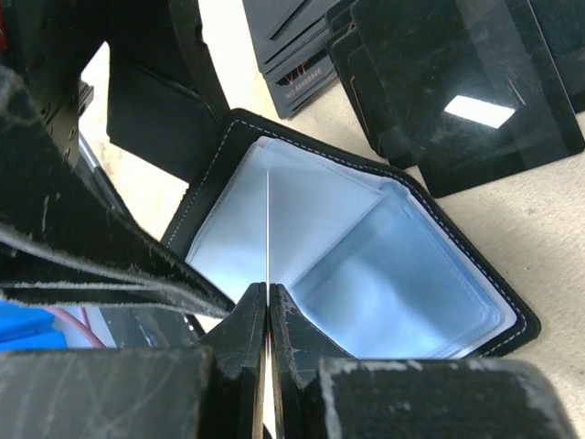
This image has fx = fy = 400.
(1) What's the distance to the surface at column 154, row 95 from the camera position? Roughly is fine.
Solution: 13 centimeters
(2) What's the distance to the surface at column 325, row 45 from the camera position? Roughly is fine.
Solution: 18 centimeters
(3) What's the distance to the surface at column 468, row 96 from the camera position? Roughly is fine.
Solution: 15 centimeters
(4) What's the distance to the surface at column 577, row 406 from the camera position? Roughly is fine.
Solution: 14 centimeters
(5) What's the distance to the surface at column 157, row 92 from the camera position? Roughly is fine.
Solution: 13 centimeters
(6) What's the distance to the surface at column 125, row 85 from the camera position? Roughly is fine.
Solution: 13 centimeters
